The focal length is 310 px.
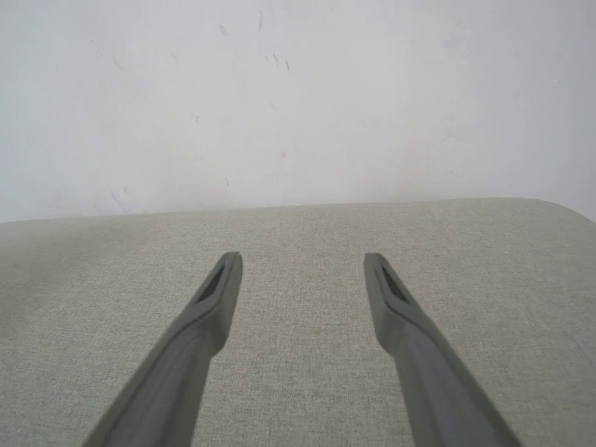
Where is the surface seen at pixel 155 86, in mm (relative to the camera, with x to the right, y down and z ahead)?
(-253, -243, 542)

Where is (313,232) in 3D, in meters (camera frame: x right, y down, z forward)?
(0.019, 0.011, 0.378)

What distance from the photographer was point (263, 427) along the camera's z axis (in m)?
0.186

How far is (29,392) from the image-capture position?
0.217 meters

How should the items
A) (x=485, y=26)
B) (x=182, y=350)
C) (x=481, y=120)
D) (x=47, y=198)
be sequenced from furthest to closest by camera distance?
1. (x=47, y=198)
2. (x=481, y=120)
3. (x=485, y=26)
4. (x=182, y=350)

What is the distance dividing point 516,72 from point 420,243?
0.359m

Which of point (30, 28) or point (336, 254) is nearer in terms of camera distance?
point (336, 254)

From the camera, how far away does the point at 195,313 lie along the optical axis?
81 mm

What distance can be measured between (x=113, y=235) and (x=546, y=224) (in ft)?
1.848

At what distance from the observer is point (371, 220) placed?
1.303 feet

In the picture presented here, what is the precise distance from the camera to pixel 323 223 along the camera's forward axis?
400mm

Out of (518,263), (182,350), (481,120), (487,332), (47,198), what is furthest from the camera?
(47,198)

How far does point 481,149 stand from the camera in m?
0.533

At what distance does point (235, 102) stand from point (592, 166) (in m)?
0.650

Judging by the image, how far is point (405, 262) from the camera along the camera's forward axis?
1.000 feet

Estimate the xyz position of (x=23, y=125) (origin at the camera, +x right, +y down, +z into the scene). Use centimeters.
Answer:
(-55.4, -19.7, 60.8)

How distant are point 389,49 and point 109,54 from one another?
47.1cm

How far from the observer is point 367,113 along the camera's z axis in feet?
1.721

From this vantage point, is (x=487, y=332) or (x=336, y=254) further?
(x=336, y=254)

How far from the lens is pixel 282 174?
60.1 cm

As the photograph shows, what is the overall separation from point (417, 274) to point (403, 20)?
39.2cm

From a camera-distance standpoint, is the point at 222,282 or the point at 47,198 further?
the point at 47,198

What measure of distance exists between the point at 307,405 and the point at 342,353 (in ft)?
0.144
